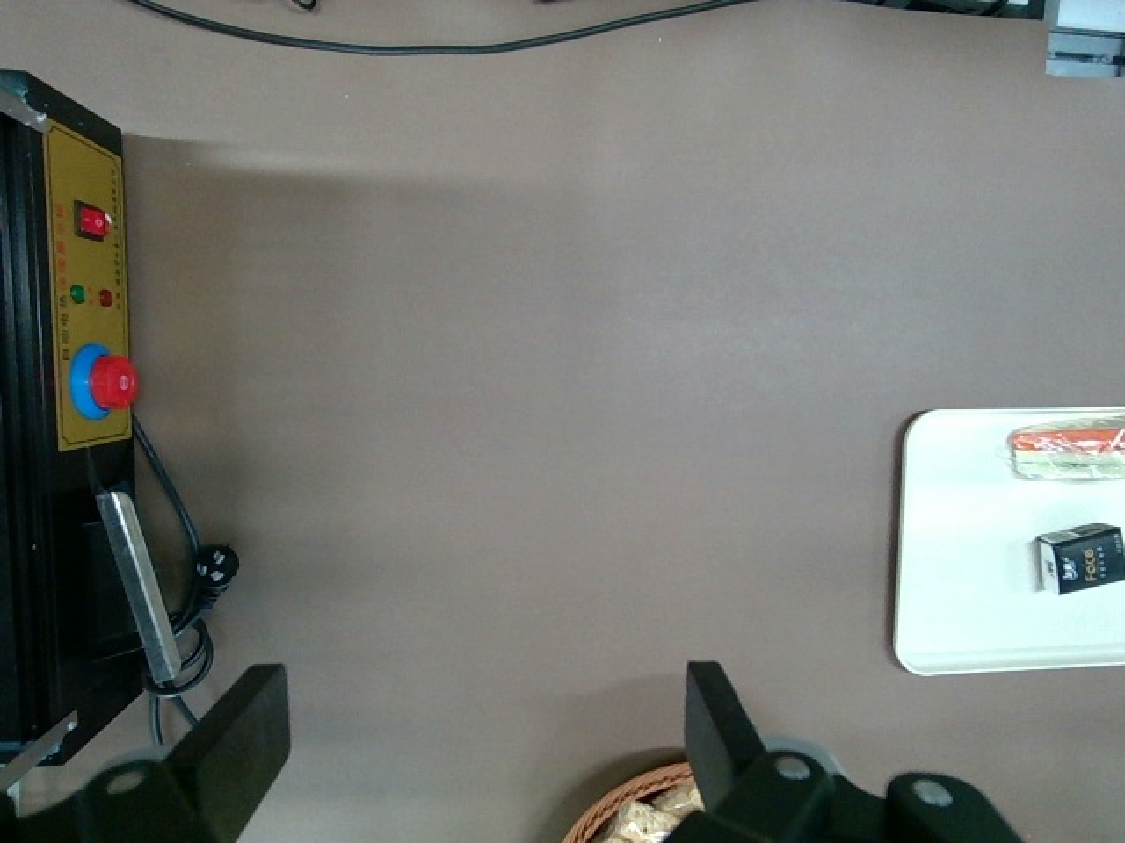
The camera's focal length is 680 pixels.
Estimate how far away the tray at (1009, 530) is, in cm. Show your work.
Actual size ~ 26.1 cm
Edges: (1009, 410), (1009, 670)
Apparent size = 670 - 410 = 260 px
Depth = focal length * actual size / apparent size = 680 * 26.1 / 260 = 68.3 cm
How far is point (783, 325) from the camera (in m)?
0.609
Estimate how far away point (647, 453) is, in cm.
60.8
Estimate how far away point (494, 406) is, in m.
0.588
